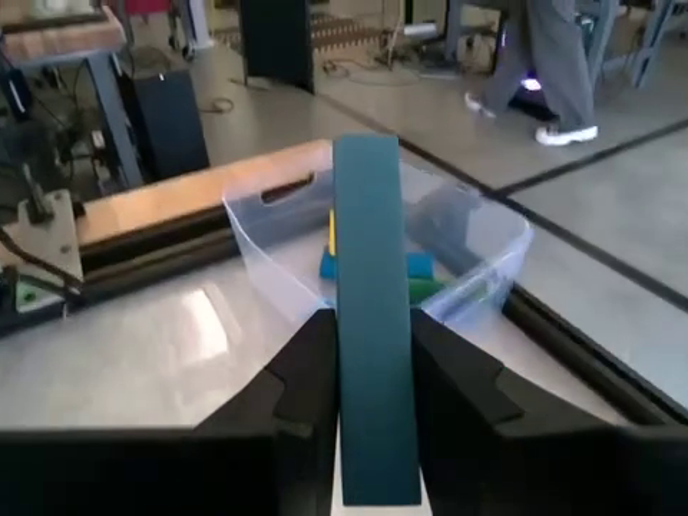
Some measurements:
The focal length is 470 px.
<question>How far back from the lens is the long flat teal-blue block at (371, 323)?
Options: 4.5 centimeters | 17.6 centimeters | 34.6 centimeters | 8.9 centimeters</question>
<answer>8.9 centimeters</answer>
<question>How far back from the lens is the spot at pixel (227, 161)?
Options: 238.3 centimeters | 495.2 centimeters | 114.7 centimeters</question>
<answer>238.3 centimeters</answer>
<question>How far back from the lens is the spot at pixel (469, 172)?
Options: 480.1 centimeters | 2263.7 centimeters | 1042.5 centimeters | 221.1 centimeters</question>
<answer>221.1 centimeters</answer>
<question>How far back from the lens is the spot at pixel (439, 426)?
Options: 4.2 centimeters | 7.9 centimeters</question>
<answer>7.9 centimeters</answer>
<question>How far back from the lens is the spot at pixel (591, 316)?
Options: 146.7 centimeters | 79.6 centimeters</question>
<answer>146.7 centimeters</answer>
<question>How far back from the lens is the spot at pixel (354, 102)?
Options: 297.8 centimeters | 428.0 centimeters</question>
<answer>297.8 centimeters</answer>
